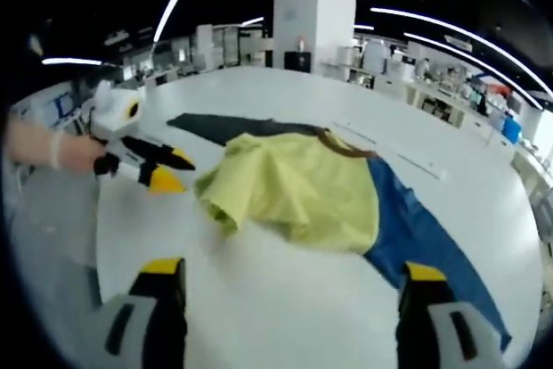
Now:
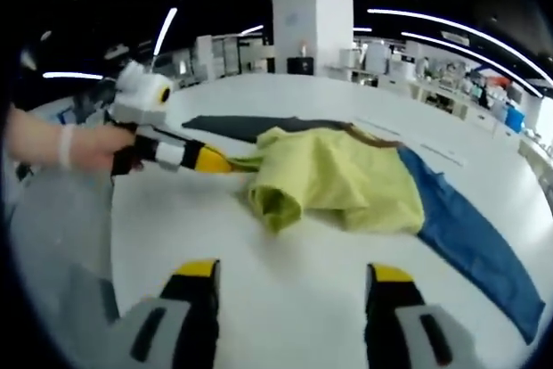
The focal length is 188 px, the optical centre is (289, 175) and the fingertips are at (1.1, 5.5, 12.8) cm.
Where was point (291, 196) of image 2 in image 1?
[227, 212]
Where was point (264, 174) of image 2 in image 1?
[211, 188]
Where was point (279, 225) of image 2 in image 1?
[228, 233]
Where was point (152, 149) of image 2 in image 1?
[117, 164]
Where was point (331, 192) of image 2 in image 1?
[277, 207]
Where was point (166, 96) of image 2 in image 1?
[135, 110]
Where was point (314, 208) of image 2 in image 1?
[263, 219]
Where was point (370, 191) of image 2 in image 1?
[315, 208]
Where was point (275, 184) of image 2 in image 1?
[215, 199]
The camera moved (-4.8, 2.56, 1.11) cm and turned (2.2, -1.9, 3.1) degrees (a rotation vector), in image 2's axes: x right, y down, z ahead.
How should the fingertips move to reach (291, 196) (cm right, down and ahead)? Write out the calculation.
Match in image 1: (227, 212)
Lens distortion: too large to triangulate
Depth by eye ≈ 15.1 cm
Right of the camera = (x − centre x) × depth ÷ focal length = (291 − 289) × 15.1 ÷ 188 = 0.2 cm
Down from the camera = (y − centre y) × depth ÷ focal length = (196 − 175) × 15.1 ÷ 188 = 1.7 cm
Offset = (right, down, depth) − fingertips = (0.2, 1.7, 15.1) − (1.1, 5.5, 12.8) = (-0.9, -3.8, 2.3) cm
Would closing now pinch that exact spot? no
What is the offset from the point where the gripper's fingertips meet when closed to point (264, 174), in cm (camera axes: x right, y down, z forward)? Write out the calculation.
Match in image 1: (211, 188)
Lens distortion: too large to triangulate
Depth by eye ≈ 16.8 cm
Right of the camera = (x − centre x) × depth ÷ focal length = (264 − 289) × 16.8 ÷ 188 = -2.2 cm
Down from the camera = (y − centre y) × depth ÷ focal length = (174 − 175) × 16.8 ÷ 188 = -0.1 cm
Offset = (right, down, depth) − fingertips = (-2.2, -0.1, 16.8) − (1.1, 5.5, 12.8) = (-3.3, -5.6, 4.0) cm
Would closing now pinch that exact spot? no
